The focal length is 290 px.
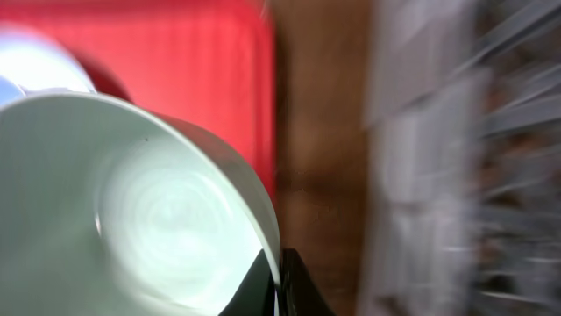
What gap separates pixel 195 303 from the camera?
5.26 inches

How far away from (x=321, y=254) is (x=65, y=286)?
148mm

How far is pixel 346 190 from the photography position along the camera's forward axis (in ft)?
0.670

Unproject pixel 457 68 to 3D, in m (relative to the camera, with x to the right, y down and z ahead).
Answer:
(0.124, -0.062, 0.196)

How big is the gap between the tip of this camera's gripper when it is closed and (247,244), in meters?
0.034

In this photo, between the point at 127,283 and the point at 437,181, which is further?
the point at 437,181

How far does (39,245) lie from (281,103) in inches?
6.22

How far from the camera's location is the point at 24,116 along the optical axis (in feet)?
0.303

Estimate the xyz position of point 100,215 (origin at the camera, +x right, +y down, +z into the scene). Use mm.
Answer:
(-86, 28, 137)

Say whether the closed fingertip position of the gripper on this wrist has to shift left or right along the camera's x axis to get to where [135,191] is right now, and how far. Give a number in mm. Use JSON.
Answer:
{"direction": "left", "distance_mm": 67}

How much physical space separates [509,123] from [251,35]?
18.9 cm

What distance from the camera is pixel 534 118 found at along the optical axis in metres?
0.184

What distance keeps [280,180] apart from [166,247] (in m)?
0.094

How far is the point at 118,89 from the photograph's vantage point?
220 millimetres

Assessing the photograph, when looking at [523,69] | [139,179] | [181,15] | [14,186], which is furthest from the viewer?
[181,15]

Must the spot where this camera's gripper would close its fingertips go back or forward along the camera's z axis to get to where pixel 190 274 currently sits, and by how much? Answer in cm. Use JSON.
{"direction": "forward", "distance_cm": 4.1}

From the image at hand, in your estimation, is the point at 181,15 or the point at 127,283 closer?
the point at 127,283

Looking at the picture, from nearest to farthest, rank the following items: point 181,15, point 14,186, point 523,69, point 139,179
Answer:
point 14,186, point 139,179, point 523,69, point 181,15

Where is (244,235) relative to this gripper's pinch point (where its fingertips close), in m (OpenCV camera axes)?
(-0.015, 0.000, 0.031)

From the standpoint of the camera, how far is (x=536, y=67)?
185 mm

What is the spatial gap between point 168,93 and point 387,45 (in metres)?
0.167

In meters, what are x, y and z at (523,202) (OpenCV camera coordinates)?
(0.160, 0.029, 0.183)

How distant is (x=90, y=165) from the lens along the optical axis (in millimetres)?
125

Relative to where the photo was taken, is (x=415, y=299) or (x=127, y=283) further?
(x=415, y=299)

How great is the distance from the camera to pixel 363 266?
201 mm

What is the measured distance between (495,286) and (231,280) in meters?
0.174

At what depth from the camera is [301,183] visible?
0.207 m
